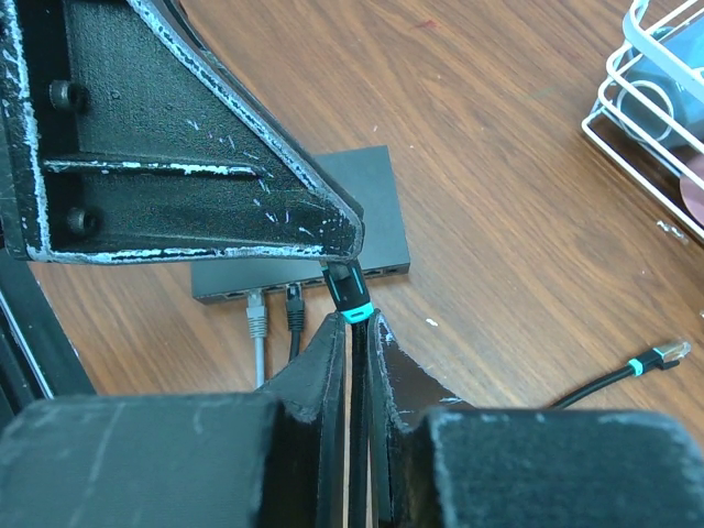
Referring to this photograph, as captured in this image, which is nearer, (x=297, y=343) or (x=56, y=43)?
(x=56, y=43)

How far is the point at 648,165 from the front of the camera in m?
0.352

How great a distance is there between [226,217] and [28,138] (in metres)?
0.044

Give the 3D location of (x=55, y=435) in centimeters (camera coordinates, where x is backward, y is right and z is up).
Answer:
(-3.3, -2.3, -1.2)

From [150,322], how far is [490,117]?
325 millimetres

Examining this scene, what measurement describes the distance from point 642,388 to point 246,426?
34.8cm

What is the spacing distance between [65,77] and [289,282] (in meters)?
0.219

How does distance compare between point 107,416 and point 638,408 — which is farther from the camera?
point 638,408

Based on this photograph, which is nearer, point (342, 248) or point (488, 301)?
point (342, 248)

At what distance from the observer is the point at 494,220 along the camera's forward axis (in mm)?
344

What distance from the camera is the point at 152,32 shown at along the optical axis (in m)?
0.095

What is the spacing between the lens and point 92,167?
0.100m

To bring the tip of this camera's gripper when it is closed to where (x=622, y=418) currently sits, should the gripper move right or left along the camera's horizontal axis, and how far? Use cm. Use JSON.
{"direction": "right", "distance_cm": 2.2}

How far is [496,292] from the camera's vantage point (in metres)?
0.326

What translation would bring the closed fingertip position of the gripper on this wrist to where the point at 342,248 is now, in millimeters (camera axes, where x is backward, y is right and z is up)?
(26, -4, 24)

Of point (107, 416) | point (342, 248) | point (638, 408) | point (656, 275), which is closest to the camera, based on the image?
point (107, 416)

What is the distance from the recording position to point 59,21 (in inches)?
3.67

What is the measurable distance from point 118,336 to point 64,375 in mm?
50

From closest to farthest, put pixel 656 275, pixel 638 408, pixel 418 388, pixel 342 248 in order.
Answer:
pixel 418 388 < pixel 342 248 < pixel 638 408 < pixel 656 275

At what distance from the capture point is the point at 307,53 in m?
0.399

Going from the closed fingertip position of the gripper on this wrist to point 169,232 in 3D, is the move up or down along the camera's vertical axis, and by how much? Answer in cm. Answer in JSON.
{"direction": "up", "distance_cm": 2.8}

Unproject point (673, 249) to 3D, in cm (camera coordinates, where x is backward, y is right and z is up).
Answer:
(-33.2, 24.3, 1.7)

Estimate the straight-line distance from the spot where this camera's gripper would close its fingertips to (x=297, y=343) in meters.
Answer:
0.171

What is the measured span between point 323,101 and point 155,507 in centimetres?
39.1

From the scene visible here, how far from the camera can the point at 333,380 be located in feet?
0.301

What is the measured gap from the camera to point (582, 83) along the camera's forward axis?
0.381 meters

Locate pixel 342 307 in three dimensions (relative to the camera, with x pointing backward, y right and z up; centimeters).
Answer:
(-13.8, -0.6, -1.2)
